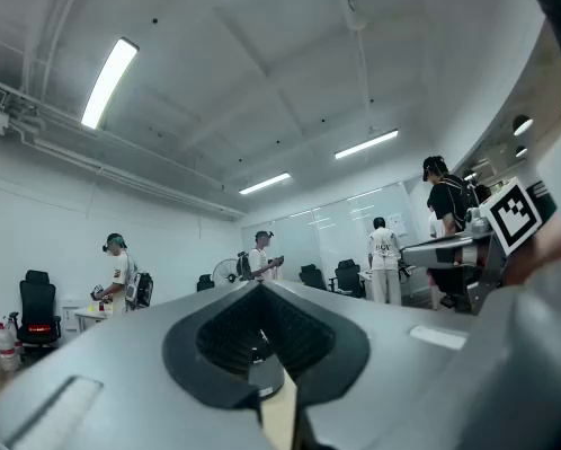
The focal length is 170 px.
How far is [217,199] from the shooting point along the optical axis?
4813mm

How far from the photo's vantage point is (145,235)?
110.90 inches

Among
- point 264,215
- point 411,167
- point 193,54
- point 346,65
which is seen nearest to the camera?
point 193,54

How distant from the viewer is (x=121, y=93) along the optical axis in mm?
1493

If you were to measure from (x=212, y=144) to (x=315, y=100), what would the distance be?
2.480 metres

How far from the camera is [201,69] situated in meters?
1.715

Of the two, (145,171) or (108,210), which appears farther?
(145,171)

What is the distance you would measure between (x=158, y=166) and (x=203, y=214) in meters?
1.744

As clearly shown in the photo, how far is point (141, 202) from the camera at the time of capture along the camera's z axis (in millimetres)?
2824

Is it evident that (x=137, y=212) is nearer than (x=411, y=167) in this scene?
Yes

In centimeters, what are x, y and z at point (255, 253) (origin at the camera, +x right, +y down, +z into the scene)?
(-37.7, 42.9, 254.2)

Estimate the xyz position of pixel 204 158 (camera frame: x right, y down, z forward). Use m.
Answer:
(-1.921, -1.664, 3.807)

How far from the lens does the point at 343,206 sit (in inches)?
166.87

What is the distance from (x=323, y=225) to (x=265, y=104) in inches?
124.15

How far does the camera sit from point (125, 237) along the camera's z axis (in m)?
2.422

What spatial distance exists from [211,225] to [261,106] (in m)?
3.350

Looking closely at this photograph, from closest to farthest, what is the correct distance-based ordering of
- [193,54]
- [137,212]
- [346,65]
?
[193,54] → [346,65] → [137,212]

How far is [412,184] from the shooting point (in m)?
3.600

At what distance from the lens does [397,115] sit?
3.153m

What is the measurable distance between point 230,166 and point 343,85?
337.8 cm

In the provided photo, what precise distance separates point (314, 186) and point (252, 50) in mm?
3541

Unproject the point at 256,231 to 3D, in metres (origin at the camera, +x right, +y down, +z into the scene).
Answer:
(-0.748, 0.218, 5.244)

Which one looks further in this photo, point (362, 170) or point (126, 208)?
point (362, 170)
